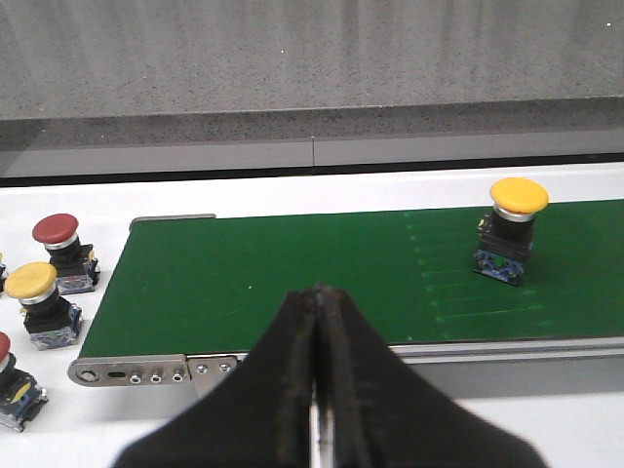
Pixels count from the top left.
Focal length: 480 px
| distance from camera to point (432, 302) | 36.0 cm |
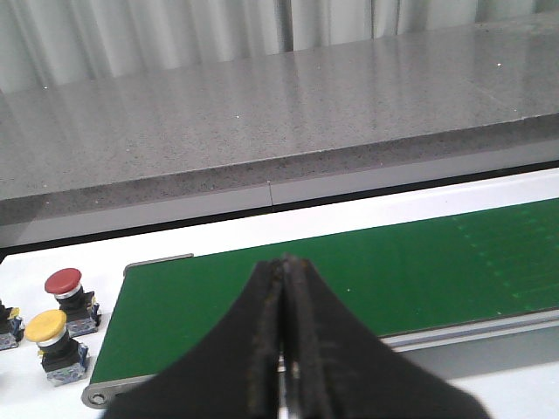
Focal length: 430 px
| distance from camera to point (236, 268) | 46.2 cm |
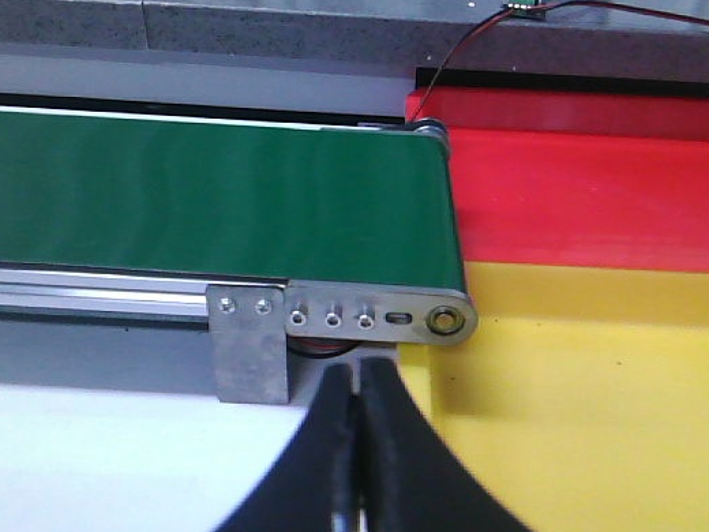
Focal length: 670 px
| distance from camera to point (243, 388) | 32.0 cm |
